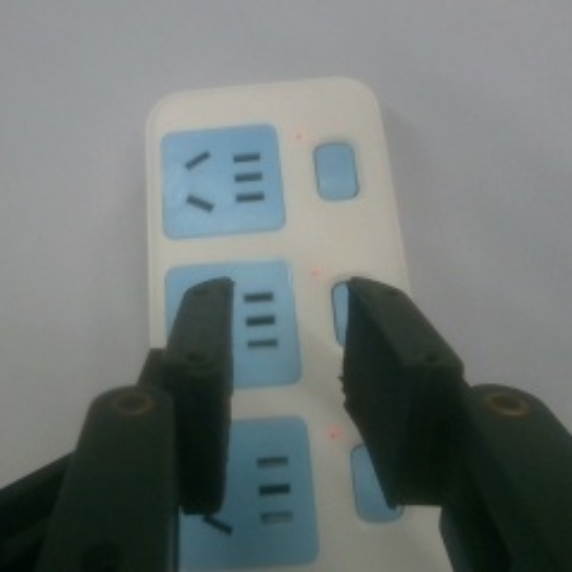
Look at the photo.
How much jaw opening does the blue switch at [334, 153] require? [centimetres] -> 1.1 centimetres
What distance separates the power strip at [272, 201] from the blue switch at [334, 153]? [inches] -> 0.9 inches
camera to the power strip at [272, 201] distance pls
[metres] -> 0.148 metres
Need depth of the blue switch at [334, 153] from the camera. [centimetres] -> 15.2 centimetres
